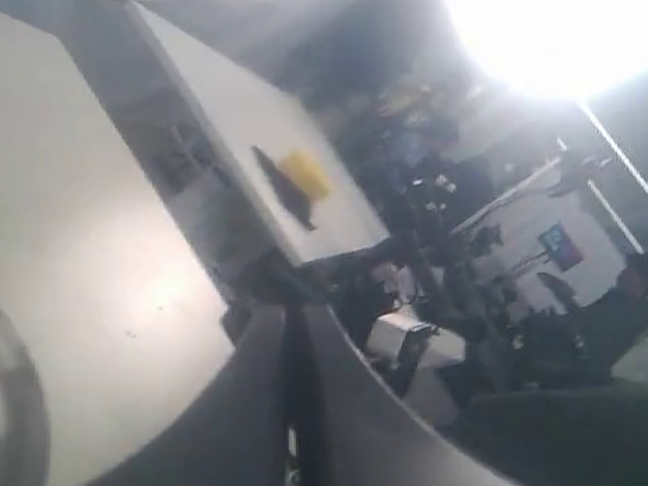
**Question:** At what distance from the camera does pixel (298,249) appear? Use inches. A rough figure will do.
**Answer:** 57in

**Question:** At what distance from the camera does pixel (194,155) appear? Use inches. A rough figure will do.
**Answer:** 65in

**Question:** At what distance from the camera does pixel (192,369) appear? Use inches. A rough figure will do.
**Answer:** 30in

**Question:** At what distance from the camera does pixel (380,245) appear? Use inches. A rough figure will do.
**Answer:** 74in

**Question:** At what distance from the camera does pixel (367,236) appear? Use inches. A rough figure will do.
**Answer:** 86in

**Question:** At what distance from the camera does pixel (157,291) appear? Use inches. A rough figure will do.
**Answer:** 32in

